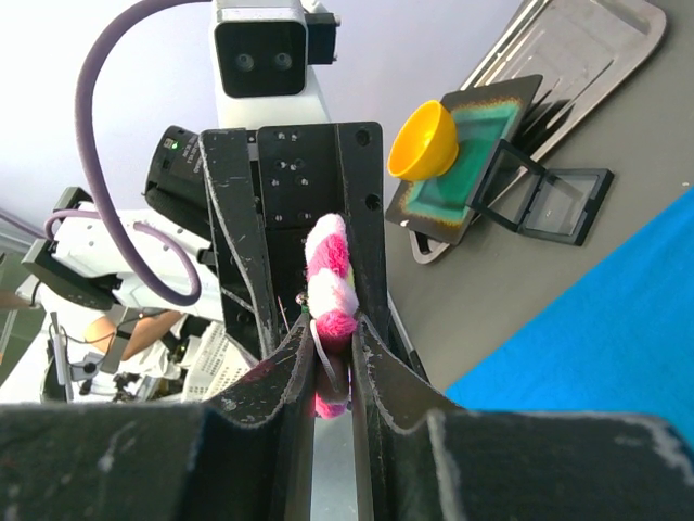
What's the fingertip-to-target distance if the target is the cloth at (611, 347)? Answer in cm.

25.4 cm

